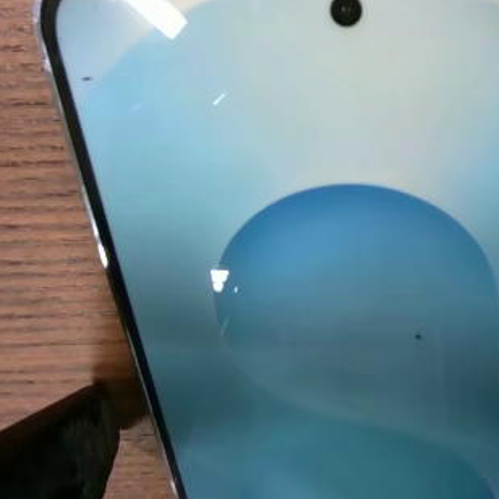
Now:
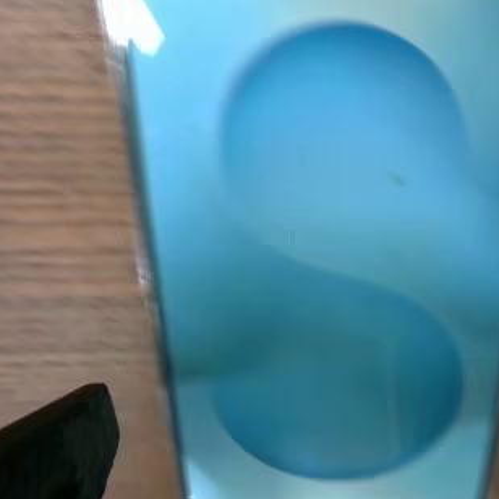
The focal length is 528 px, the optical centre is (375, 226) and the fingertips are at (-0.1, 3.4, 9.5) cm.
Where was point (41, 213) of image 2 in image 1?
[18, 336]
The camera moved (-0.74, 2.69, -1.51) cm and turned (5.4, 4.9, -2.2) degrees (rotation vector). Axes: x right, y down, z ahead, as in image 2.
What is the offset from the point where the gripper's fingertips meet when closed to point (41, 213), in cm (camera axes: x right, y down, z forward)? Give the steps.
In image 1: (18, 336)
Lens distortion: small
With the camera's turn undone = (18, 336) rotated by (-5.4, -4.9, 2.2) degrees = (-68, 382)
Disparity in y = 382 - 213 = 169 px
Pixels from centre = 382 - 226 = 156 px
Depth = (focal length · move down - pixels from centre · move ahead) / disparity = (528 · 2.69 - 156 · (-1.51)) / 169 = (1420.32 - (-235.56)) / 169 = 1655.88 / 169 = 9.8 cm
Right of the camera = (x - centre x) · depth / focal length = (41 - 375) · 9.8 / 528 = -6.2 cm
Down from the camera = (y - centre y) · depth / focal length = (213 - 226) · 9.8 / 528 = -0.2 cm
From the fingertips = (right, down, depth) - fingertips = (-6.2, -0.2, 9.8) - (-0.1, 3.4, 9.5) = (-6.1, -3.6, 0.3) cm
Between the fingers? no
